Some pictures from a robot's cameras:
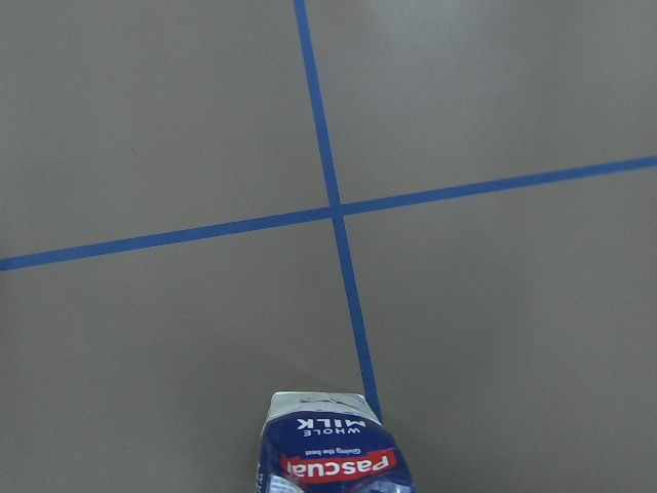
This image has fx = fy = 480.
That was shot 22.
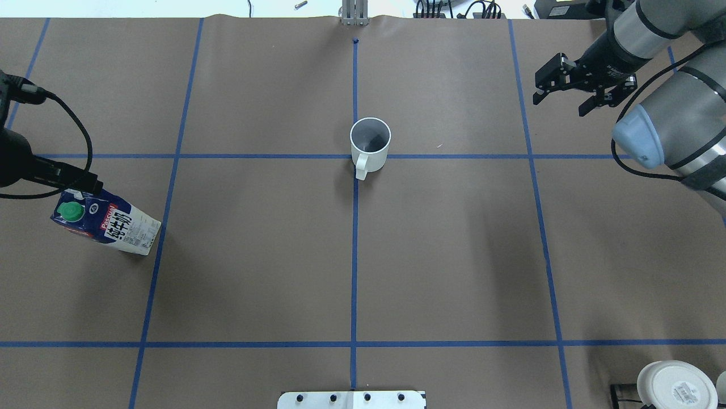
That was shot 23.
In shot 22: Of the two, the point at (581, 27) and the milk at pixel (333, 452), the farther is the point at (581, 27).
